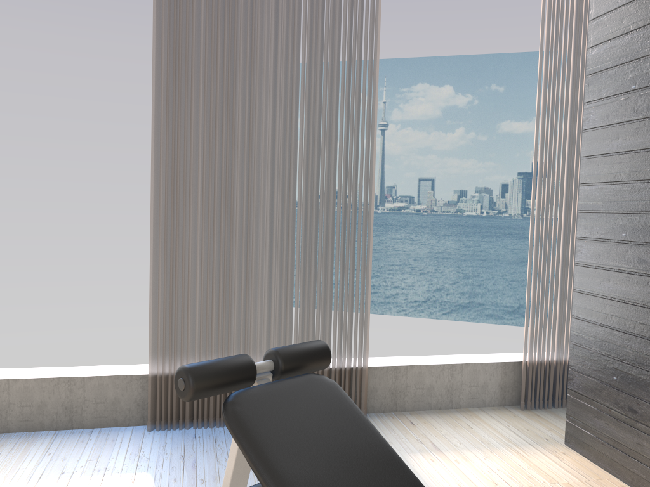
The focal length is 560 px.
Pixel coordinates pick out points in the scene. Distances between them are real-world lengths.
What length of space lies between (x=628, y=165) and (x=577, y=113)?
3.11ft

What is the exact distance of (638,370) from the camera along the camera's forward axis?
2295mm

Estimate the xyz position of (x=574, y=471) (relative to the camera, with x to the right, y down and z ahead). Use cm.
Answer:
(109, 100, 245)

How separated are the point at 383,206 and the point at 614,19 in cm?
3014

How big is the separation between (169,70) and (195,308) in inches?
45.4

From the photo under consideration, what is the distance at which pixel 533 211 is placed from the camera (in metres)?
3.14

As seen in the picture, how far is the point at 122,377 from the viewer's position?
9.10 feet

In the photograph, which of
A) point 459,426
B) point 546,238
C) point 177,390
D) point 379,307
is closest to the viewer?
point 177,390

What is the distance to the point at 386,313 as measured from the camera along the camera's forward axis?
32.7 m

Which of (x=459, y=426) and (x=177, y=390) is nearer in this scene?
(x=177, y=390)

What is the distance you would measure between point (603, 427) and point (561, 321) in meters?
0.83

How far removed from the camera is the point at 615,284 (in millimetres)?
2430

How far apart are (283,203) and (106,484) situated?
147cm

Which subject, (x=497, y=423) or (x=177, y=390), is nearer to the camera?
(x=177, y=390)

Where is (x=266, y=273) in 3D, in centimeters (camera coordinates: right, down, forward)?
(-29, 15, 282)

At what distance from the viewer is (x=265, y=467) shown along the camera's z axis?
1.13 m

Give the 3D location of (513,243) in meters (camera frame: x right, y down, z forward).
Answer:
(10.23, 0.02, 30.49)

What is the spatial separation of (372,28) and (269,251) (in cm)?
125

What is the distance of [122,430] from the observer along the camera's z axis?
2.74 metres

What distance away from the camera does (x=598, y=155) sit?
2549mm

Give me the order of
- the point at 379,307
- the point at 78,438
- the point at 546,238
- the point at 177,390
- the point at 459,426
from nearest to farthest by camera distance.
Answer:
the point at 177,390, the point at 78,438, the point at 459,426, the point at 546,238, the point at 379,307

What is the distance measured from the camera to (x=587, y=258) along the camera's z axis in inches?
103

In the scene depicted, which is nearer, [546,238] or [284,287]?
[284,287]
